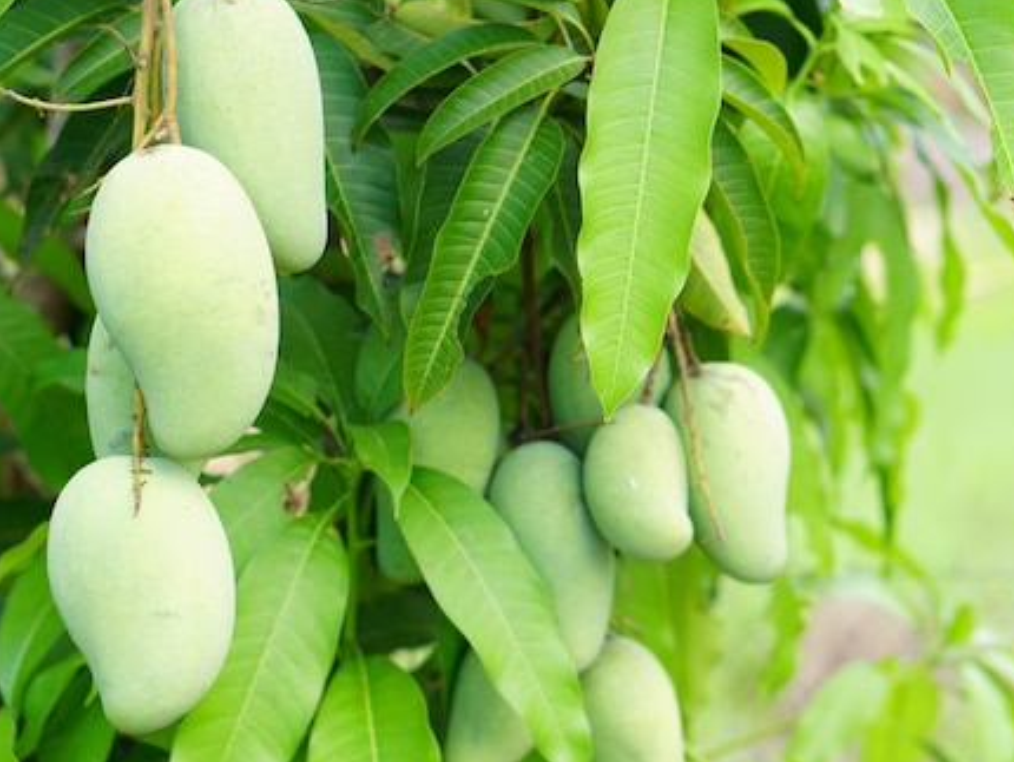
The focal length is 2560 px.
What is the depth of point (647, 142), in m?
1.04
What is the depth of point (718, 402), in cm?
125.1
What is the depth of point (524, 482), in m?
1.25
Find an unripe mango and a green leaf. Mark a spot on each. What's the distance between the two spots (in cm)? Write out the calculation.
Unripe mango: at (185, 296), depth ~ 96.2 cm
Green leaf: at (644, 163), depth ~ 104.3 cm
Gap in the image plane ~ 18.7 cm
Depth gap = 104.3 - 96.2 = 8.1 cm
Total distance = sqrt(gap in the image plane**2 + depth gap**2) = sqrt(18.7**2 + 8.1**2) = 20.4 cm
